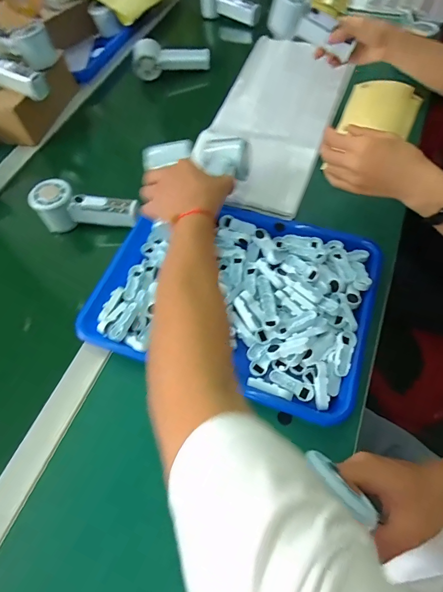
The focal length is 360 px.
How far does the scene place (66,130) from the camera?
77.6 centimetres

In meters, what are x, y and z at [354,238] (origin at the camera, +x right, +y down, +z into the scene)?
(0.174, -0.075, 0.471)

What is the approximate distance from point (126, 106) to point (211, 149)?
0.654 meters

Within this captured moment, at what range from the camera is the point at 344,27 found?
569 millimetres

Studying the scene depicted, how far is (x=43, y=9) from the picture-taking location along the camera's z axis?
0.757 meters

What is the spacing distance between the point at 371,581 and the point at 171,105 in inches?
43.73

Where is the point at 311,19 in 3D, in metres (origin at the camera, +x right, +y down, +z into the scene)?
(0.142, -0.437, 0.571)

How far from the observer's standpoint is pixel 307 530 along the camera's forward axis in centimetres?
14.4

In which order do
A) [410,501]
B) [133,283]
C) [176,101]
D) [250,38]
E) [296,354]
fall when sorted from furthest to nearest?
[176,101] → [250,38] → [133,283] → [296,354] → [410,501]

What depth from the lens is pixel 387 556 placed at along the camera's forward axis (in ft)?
0.876

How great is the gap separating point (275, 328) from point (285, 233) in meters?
0.149

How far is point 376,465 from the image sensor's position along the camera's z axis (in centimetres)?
29.9

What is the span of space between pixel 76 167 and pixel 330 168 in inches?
23.15

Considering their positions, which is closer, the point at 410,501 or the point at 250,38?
the point at 410,501

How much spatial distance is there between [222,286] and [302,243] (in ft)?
0.417

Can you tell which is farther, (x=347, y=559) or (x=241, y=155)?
(x=241, y=155)

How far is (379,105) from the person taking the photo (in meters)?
0.654

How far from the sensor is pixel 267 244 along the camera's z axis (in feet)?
1.589

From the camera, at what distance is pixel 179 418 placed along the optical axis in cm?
22.2

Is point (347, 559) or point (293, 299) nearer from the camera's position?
point (347, 559)

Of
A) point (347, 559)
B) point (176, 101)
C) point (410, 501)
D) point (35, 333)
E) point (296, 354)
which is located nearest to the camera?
point (347, 559)

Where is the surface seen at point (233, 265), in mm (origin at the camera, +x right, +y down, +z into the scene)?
(16, -41, 475)

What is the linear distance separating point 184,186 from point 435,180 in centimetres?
27.6
